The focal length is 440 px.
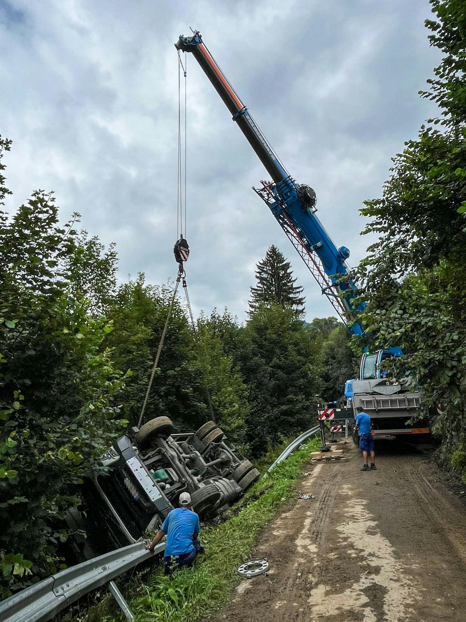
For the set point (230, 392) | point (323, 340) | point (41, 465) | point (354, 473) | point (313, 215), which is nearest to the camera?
point (41, 465)

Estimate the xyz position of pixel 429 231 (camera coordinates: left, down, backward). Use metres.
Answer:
(-2.70, -1.09, -6.07)

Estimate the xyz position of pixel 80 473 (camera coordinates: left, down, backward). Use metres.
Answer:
(1.52, 1.61, -4.39)

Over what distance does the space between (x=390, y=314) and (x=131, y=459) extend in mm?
4838

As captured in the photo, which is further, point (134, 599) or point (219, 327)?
point (219, 327)

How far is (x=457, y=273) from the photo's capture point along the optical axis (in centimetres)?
689

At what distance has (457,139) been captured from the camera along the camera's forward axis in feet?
19.5

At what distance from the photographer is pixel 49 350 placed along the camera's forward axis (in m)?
4.50

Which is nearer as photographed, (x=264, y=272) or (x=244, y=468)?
(x=244, y=468)

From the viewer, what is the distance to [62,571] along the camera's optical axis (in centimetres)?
379

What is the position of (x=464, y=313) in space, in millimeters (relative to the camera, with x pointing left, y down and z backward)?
(-3413, 38, -6523)

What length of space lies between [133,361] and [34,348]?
9507 millimetres

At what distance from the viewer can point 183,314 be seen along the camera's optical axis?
16094 mm

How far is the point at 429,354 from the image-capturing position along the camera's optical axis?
17.8 ft

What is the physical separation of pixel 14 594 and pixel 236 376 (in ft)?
53.0

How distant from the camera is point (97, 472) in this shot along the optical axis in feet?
19.3

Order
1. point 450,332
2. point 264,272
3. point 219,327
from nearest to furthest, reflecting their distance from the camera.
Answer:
point 450,332, point 219,327, point 264,272

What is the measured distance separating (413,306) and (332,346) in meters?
32.0

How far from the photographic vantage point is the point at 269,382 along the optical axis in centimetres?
2227

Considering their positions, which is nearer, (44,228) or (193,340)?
(44,228)

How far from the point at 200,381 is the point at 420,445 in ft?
23.7

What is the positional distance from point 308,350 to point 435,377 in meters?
18.3

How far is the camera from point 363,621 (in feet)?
11.9
